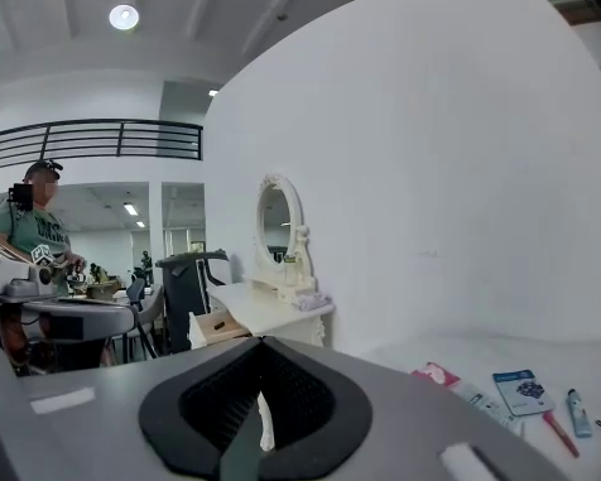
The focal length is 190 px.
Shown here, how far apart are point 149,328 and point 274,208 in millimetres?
1566

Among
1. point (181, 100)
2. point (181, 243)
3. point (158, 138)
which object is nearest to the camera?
point (158, 138)

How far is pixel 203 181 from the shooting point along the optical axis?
3.073 metres

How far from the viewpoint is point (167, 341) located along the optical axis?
62.86 inches

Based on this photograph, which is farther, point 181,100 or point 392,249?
point 181,100

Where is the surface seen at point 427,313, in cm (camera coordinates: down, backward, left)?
(26.0, -63.2, -47.6)

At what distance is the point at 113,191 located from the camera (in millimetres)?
2550

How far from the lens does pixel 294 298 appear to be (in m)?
0.954

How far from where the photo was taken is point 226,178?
2.125m

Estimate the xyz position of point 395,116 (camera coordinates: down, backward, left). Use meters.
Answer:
(-0.486, -0.669, -0.392)

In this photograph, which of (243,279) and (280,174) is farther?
(243,279)

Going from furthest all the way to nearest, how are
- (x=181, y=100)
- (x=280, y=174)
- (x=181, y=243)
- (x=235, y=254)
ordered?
(x=181, y=243) → (x=181, y=100) → (x=235, y=254) → (x=280, y=174)

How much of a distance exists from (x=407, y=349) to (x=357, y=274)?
15.88 inches

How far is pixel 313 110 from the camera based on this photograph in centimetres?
99.4

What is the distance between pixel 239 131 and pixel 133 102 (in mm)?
3160

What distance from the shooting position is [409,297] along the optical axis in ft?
2.256

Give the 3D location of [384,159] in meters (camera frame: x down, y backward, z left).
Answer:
(-0.325, -0.735, -0.346)

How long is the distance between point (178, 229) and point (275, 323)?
4949 millimetres

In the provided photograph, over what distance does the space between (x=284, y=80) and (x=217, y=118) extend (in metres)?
1.756

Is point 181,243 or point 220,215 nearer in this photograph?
point 220,215

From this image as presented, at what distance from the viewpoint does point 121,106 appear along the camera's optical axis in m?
2.290

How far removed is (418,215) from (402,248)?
13.6 cm

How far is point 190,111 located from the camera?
133.96 inches
